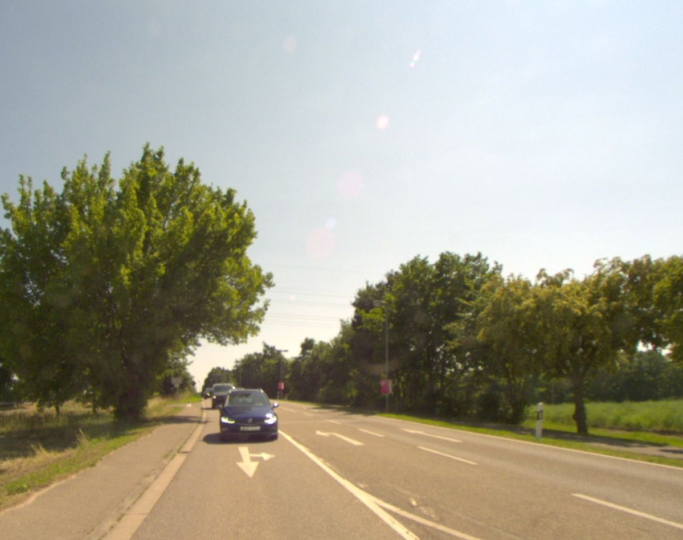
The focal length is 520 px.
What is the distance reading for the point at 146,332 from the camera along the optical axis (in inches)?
842

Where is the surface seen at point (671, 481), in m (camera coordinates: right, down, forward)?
(5.31, 3.49, 9.05)

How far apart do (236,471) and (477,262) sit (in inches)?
1129

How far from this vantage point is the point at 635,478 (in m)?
9.29

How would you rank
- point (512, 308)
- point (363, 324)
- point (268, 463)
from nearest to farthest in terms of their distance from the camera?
point (268, 463) < point (512, 308) < point (363, 324)

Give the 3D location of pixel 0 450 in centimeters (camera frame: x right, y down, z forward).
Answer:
(-1507, 763, 1966)

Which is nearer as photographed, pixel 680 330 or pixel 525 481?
pixel 525 481

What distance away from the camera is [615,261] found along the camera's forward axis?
2328cm

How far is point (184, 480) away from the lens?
8.73 metres

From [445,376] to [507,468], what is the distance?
87.3ft

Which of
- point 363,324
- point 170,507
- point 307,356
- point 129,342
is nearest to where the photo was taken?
point 170,507

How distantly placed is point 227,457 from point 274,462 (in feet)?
4.91

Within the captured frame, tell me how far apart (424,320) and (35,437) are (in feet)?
79.6

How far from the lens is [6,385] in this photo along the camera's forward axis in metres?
46.8

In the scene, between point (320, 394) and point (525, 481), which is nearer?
point (525, 481)

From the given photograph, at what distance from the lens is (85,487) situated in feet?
24.8

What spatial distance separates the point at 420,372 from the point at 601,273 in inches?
840

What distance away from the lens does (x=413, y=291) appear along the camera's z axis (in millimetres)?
36007

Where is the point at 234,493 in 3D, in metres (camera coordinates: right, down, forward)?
(-1.71, 3.54, 7.73)

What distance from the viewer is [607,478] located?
910 centimetres

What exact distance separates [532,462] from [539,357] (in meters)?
14.1

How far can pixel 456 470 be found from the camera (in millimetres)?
10005

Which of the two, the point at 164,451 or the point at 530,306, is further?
the point at 530,306
